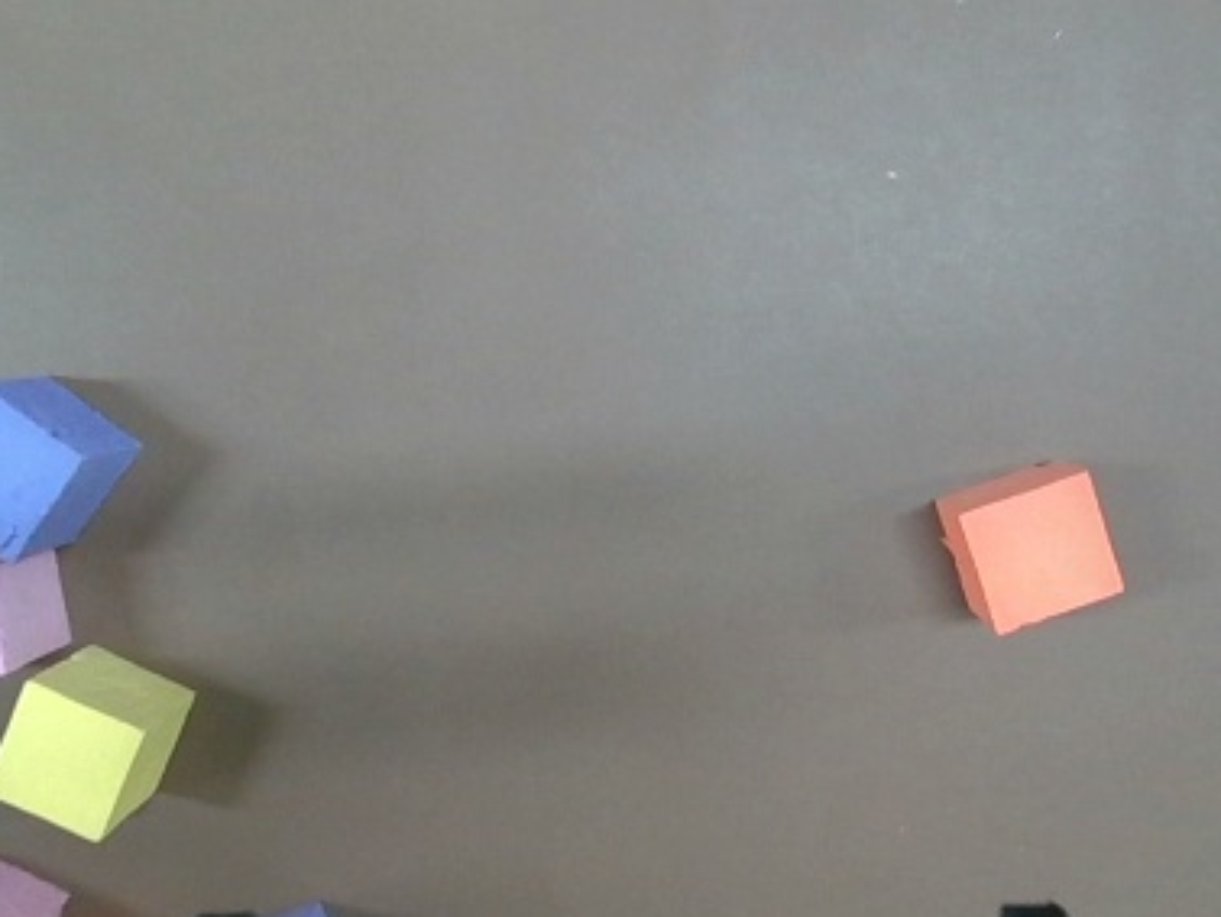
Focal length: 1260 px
Input: 0.04 m wide hole, the yellow block seen at 95,730 pass or not
Answer yes or no.
Output: no
